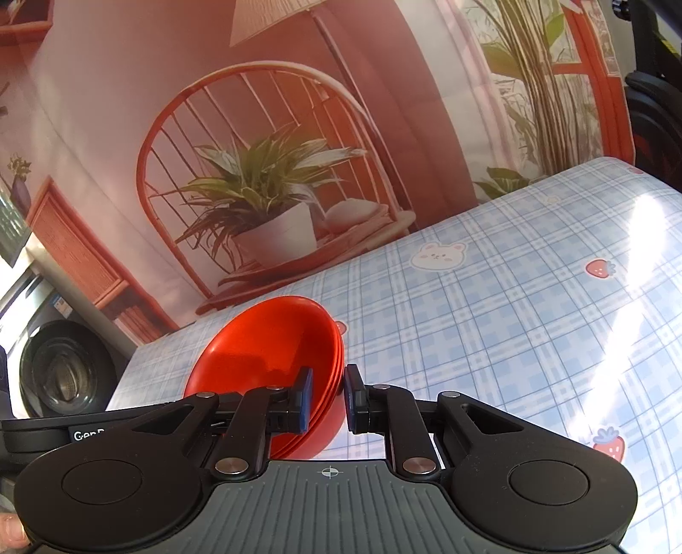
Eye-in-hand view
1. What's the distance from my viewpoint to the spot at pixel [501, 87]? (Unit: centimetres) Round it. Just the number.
34
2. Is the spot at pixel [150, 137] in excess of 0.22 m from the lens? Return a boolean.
True
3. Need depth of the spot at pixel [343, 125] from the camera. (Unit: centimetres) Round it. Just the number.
41
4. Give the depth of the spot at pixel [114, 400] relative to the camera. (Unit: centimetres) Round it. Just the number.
48
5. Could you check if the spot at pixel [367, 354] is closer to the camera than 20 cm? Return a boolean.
False
